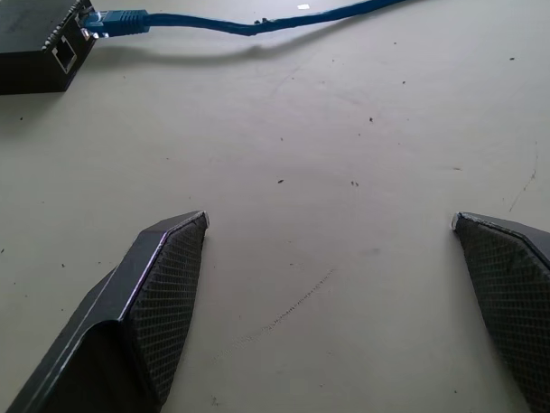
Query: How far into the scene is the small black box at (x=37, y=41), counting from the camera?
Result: 15.0 cm
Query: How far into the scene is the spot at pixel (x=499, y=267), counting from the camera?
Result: 7.9 cm
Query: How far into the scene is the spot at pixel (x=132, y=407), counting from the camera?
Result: 6.7 cm
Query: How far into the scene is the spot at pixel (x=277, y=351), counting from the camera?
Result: 8.8 cm
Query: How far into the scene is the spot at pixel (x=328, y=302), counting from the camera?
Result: 9.5 cm
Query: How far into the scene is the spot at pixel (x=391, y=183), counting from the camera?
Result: 11.6 cm
